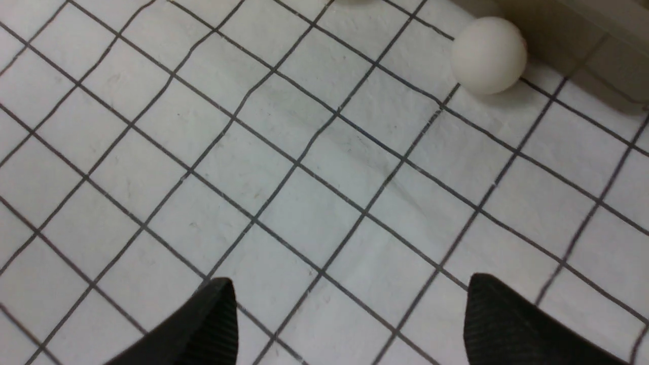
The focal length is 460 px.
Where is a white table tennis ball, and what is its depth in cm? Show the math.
Location: (490, 46)
Edges: (463, 30), (514, 82)
Apparent size = √((514 - 463)² + (82 - 30)²) = 73 px
True size ≈ 4.0 cm
Distance = focal length × true size / apparent size = 460 × 4.0 / 73 = 25.2 cm
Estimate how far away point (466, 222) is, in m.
0.249
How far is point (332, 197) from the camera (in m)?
0.259
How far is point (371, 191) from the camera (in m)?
0.259
